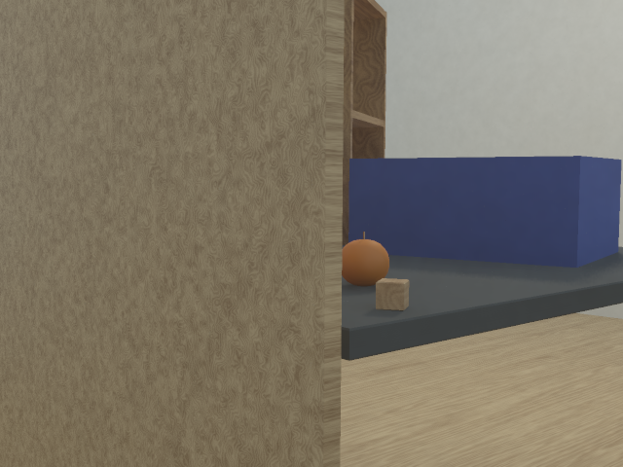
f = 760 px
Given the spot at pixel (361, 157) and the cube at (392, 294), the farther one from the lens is the spot at pixel (361, 157).
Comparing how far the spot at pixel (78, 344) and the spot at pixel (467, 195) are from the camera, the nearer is the spot at pixel (78, 344).
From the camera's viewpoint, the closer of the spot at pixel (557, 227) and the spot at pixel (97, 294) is the spot at pixel (97, 294).
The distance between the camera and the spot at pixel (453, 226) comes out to 1280 mm.
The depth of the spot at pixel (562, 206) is 1183 mm.
